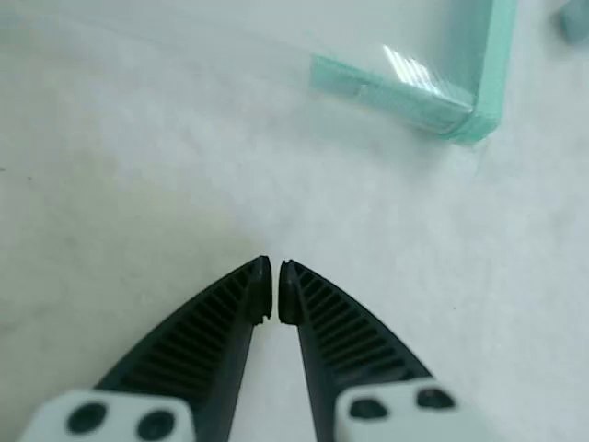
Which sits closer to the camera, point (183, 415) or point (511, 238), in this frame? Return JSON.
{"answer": "point (183, 415)"}
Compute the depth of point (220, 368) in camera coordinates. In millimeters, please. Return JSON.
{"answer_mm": 92}
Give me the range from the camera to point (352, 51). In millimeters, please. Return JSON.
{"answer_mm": 196}
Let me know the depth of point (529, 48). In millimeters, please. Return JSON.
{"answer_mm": 216}
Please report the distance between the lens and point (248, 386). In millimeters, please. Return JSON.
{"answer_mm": 170}
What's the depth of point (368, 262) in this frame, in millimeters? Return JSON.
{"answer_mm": 186}
